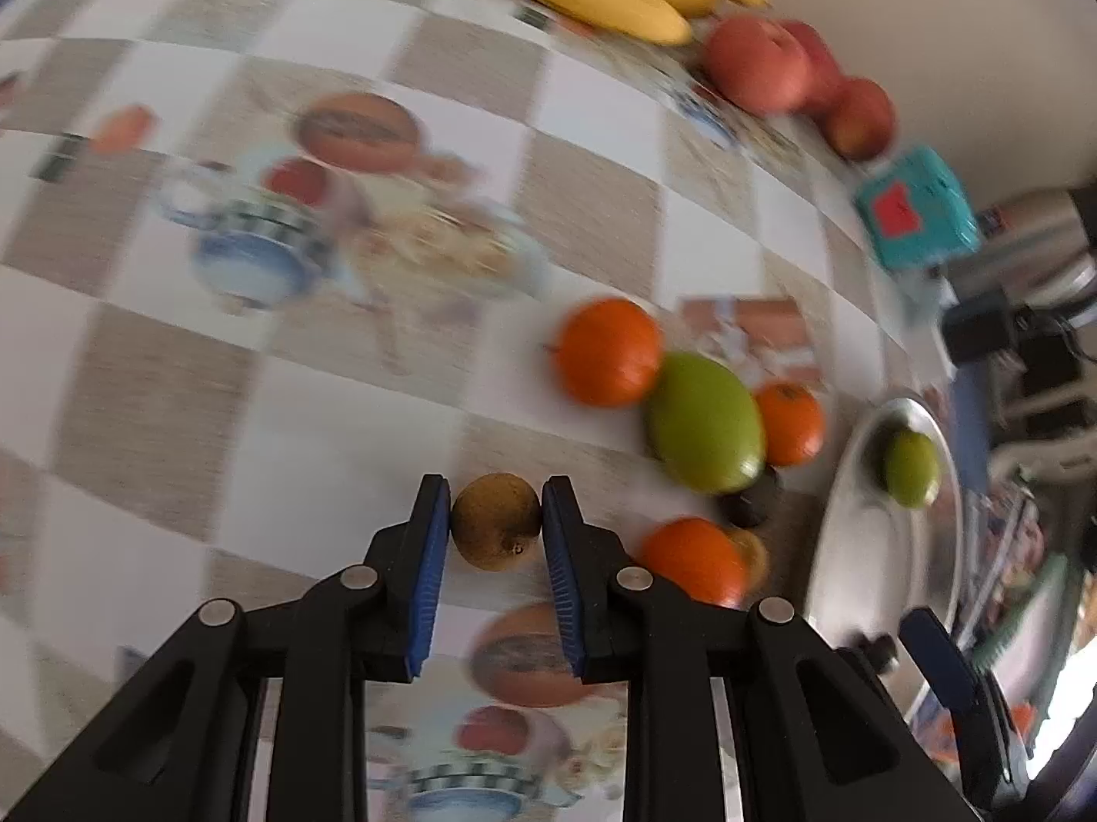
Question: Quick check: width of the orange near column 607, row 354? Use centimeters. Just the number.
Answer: 3.3

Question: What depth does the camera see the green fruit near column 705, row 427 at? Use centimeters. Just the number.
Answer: 13.9

